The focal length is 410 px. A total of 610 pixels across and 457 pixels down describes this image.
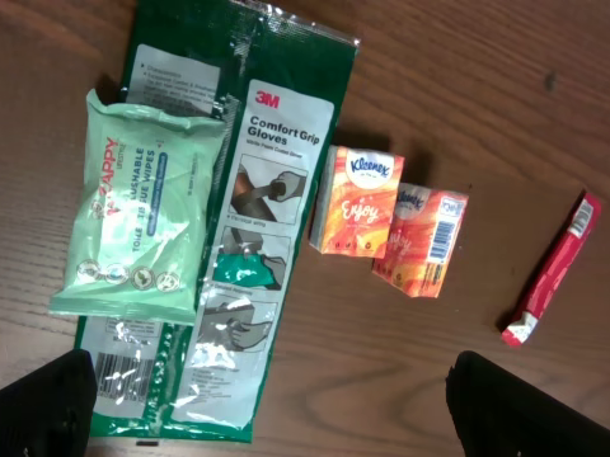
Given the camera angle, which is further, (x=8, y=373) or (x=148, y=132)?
(x=8, y=373)

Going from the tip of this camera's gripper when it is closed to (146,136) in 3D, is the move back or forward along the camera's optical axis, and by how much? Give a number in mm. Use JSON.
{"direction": "forward", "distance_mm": 127}

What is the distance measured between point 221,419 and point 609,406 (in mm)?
451

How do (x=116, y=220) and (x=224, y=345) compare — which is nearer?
(x=116, y=220)

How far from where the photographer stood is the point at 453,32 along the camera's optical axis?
1.036 feet

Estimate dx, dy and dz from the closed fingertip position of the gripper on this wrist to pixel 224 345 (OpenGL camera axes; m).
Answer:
(-0.047, -0.048, -0.188)

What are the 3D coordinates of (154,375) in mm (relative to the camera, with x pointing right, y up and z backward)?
(-103, -100, -271)

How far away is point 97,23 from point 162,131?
0.251ft

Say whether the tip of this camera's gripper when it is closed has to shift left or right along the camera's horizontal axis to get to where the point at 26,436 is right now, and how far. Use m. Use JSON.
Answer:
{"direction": "left", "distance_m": 0.040}

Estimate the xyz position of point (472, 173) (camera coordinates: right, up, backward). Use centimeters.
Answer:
(13.5, 4.5, -34.9)

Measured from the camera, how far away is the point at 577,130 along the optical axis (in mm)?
381

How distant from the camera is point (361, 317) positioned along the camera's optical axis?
34.2 cm

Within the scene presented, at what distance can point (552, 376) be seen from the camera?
444 millimetres

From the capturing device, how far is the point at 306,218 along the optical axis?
30.0cm

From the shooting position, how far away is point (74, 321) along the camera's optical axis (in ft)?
0.851

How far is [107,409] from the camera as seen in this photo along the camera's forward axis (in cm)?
26.6

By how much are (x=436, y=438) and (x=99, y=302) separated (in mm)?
339

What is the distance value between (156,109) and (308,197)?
11.3cm

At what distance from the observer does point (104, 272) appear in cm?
23.1

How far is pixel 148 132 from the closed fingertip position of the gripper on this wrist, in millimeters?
173

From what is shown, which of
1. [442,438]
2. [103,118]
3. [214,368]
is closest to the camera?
[103,118]

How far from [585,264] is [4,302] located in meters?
0.495

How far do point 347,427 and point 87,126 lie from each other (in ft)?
1.034

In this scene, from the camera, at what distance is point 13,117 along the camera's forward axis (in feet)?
0.731

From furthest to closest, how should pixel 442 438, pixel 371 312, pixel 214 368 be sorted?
pixel 442 438 > pixel 371 312 > pixel 214 368

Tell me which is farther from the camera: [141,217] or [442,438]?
[442,438]

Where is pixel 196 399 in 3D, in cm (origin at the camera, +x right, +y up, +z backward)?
(-7.7, -12.1, -28.5)
